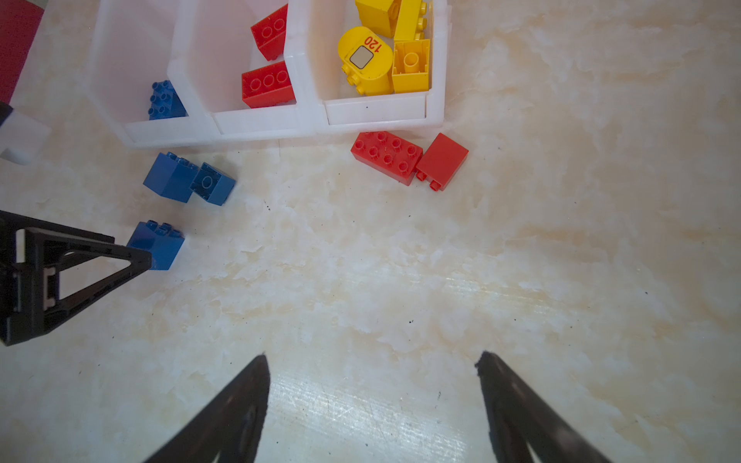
Work out how far the red block located at (379, 150) is from the yellow brick located at (410, 74). (Unit: cm) No need to be exact.
Answer: 7 cm.
From end to end, how long is the red block located at (379, 150)? (Unit: cm) No need to be exact.
Answer: 6 cm.
